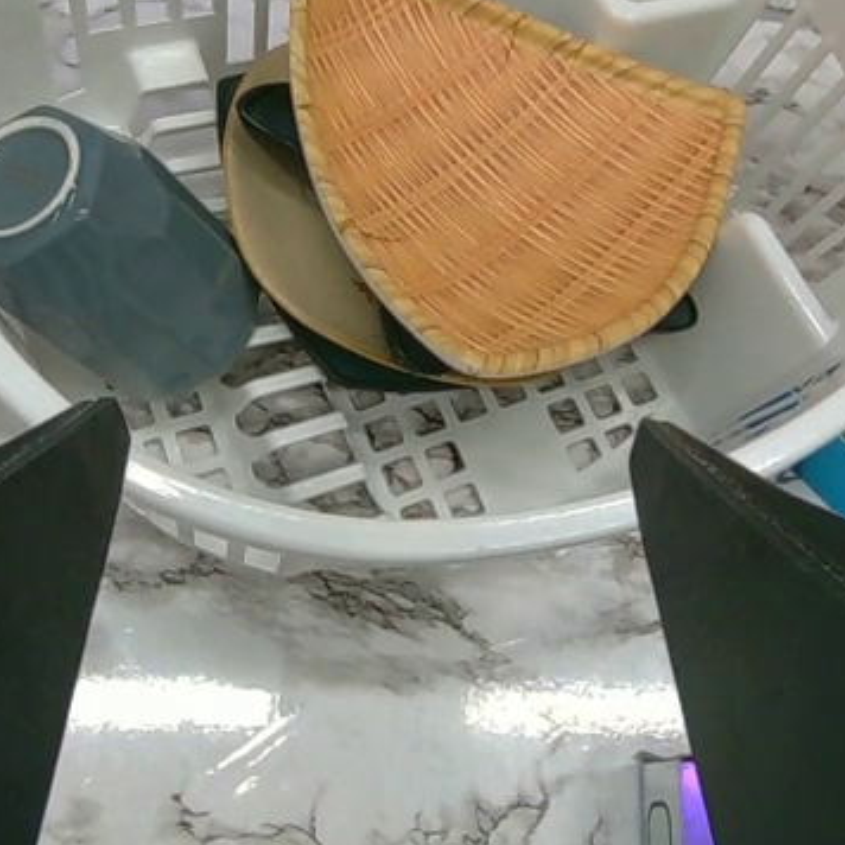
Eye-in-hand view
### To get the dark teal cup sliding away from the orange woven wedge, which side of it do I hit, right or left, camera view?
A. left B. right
B.

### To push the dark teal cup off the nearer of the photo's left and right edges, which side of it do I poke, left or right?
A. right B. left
A.

